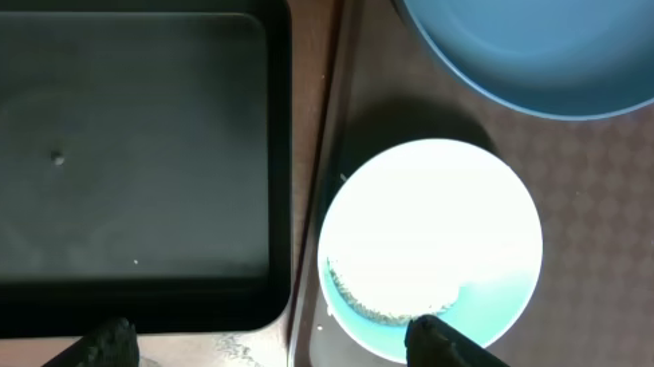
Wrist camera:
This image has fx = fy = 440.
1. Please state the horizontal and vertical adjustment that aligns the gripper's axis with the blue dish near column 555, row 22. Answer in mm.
176 millimeters right and 46 millimeters up.
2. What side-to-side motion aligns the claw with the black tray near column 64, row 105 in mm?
119 millimeters left.
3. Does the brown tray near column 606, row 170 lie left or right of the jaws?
Right.
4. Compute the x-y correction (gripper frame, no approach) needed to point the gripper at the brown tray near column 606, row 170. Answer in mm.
218 millimeters right and 41 millimeters down.
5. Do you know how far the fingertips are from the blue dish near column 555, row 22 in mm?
279 millimeters.
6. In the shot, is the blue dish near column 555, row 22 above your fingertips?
Yes.
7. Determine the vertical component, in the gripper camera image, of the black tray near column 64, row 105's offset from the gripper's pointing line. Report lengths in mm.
3 millimeters up.
